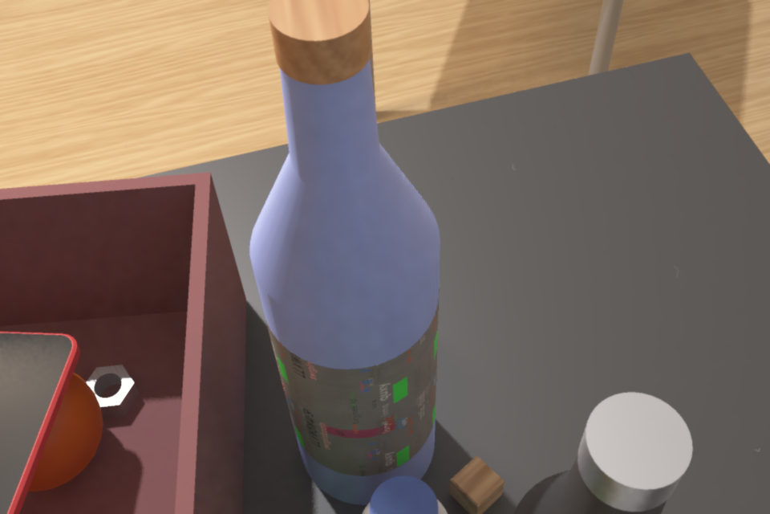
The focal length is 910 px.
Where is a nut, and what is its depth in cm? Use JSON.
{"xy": [119, 399], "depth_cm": 51.2}
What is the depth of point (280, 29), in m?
0.26
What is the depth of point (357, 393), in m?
0.39
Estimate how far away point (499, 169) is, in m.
0.63
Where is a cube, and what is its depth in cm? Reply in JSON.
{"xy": [476, 487], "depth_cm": 47.3}
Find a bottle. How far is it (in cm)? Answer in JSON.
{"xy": [346, 264], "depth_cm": 32.7}
